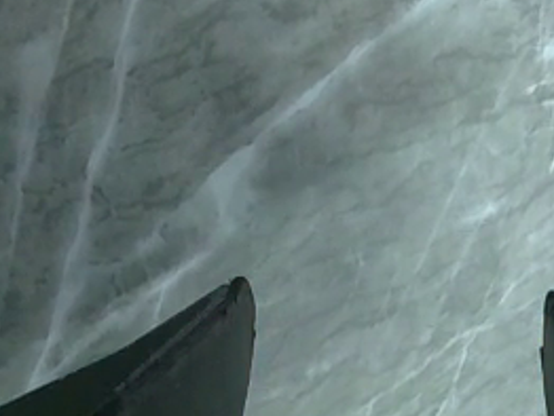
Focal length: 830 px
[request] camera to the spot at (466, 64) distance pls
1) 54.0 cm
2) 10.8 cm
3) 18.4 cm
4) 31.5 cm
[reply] 3
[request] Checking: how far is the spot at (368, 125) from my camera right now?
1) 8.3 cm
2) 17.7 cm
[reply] 2
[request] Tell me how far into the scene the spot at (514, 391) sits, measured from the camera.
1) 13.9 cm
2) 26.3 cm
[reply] 2
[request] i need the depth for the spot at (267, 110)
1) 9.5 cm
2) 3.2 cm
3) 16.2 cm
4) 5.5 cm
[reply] 3
